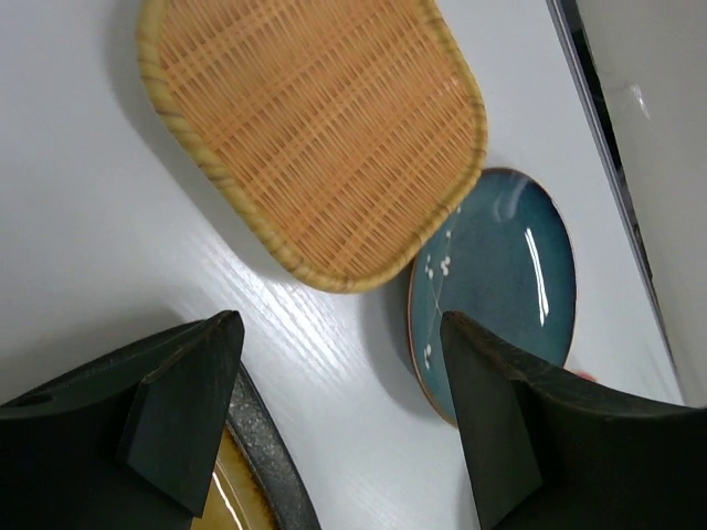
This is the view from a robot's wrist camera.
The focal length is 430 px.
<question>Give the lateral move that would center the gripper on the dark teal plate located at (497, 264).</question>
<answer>right by 128 mm</answer>
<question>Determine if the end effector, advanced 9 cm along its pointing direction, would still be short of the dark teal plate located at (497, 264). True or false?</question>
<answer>true</answer>
